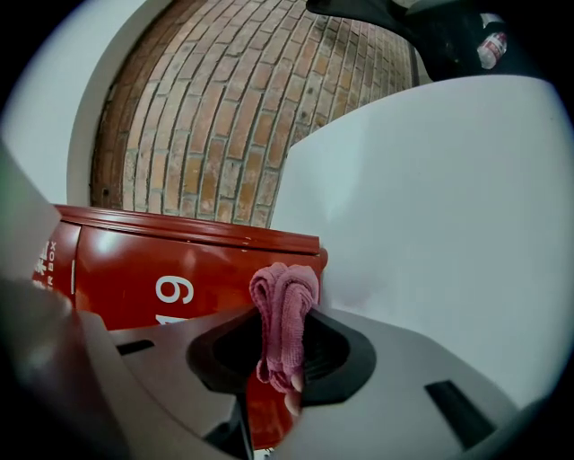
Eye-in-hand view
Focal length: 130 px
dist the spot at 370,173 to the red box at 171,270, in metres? Looks like 0.224 m.
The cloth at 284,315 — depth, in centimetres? Somewhere near 7.7 cm.
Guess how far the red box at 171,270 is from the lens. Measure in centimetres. About 9.8 cm from the camera.
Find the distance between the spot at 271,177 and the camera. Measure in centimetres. About 41.6 cm.
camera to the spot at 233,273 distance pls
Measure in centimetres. The spot at 233,273 sits about 11.9 cm away.
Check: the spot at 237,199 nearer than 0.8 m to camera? Yes
